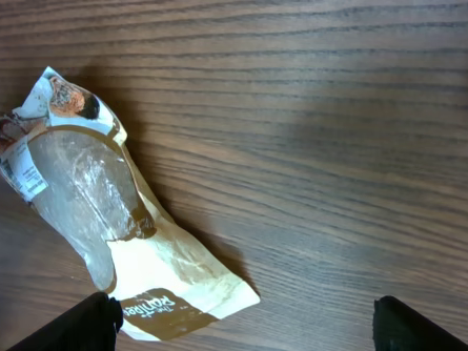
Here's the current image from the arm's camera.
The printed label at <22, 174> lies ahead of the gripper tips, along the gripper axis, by 150 mm.
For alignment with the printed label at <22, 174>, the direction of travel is left.
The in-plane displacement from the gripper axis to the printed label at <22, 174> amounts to 164 mm left and 20 mm down.
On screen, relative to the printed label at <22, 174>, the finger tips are lower.
